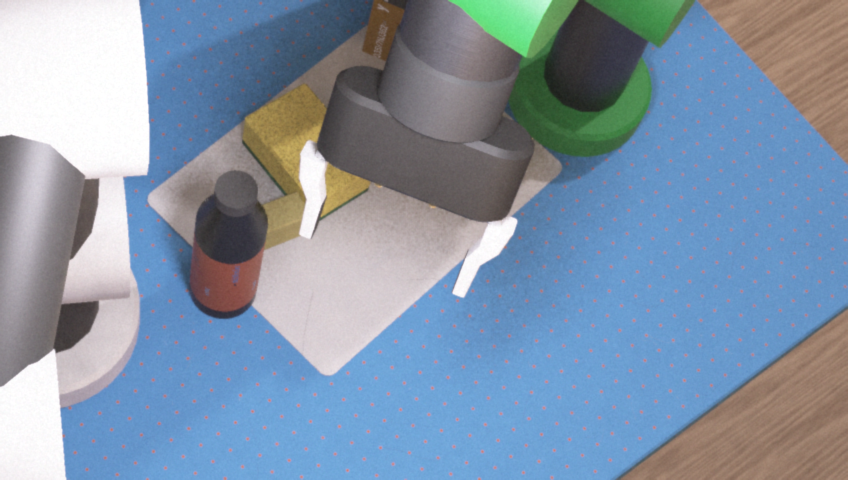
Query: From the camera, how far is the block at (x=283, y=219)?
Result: I'd say 130 cm.
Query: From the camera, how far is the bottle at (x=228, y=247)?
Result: Roughly 119 cm.
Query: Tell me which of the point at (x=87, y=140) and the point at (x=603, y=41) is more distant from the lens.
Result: The farther one is the point at (x=603, y=41).
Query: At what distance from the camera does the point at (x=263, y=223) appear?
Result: I'd say 120 cm.
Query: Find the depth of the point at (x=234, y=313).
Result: About 129 cm from the camera.
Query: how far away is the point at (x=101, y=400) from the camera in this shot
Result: It's roughly 125 cm from the lens.
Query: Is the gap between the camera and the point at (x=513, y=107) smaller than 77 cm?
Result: No
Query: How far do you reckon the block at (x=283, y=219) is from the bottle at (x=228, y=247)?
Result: ~12 cm
